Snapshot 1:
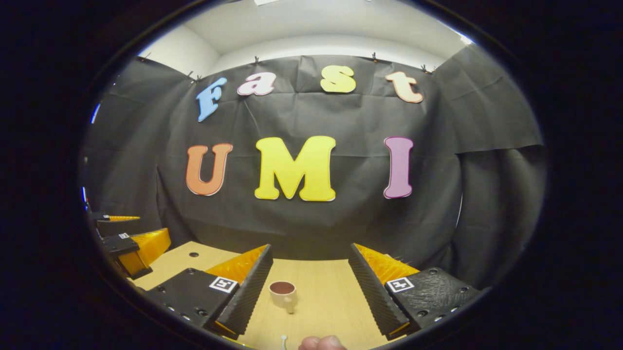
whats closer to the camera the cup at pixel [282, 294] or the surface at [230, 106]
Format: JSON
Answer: {"value": "cup at pixel [282, 294]"}
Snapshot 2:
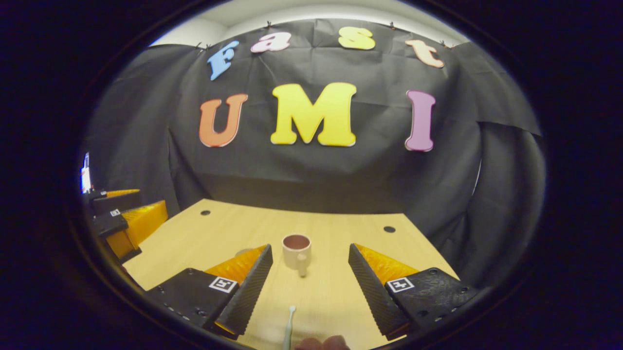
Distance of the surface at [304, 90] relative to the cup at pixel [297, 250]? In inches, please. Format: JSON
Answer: {"value_in": 25.7}
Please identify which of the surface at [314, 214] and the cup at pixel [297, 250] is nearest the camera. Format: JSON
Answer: {"value": "cup at pixel [297, 250]"}
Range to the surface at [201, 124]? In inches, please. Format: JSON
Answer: {"value_in": 24.5}
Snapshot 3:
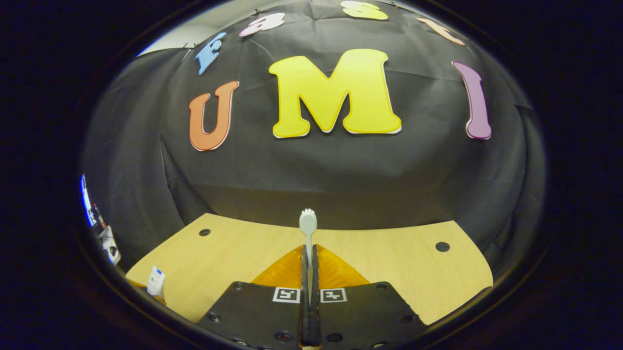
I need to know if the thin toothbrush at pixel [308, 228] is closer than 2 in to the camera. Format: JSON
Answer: {"value": false}
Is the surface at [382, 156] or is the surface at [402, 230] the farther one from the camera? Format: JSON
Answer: {"value": "surface at [402, 230]"}
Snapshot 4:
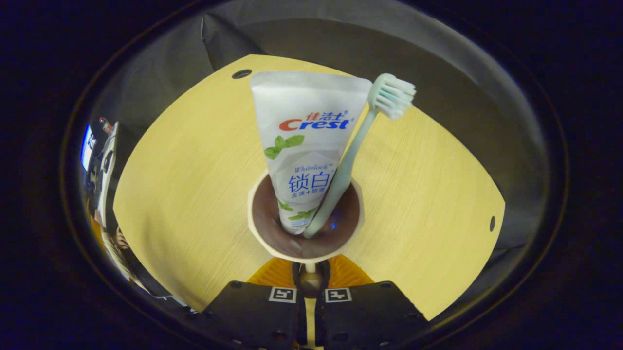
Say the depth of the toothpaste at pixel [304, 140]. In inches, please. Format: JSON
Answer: {"value_in": 2.4}
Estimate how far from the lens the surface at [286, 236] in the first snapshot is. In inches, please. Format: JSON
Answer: {"value_in": 24.9}
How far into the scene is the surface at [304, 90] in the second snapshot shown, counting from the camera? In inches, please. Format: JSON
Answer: {"value_in": 21.7}
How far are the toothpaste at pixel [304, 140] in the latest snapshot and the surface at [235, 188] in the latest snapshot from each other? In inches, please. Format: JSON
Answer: {"value_in": 7.1}
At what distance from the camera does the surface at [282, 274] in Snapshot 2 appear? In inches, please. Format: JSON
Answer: {"value_in": 13.4}
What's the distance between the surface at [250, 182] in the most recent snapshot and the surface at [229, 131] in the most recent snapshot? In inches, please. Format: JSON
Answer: {"value_in": 4.5}
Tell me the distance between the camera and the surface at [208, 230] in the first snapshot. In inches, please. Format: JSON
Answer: {"value_in": 24.7}
